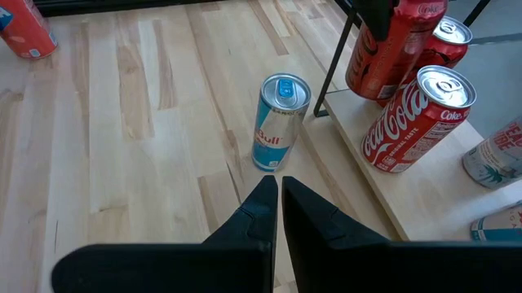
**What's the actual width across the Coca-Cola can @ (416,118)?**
approx. 6.2 cm

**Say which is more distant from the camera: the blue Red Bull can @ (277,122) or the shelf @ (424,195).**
the shelf

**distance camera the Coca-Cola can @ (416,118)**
approx. 24.8 cm

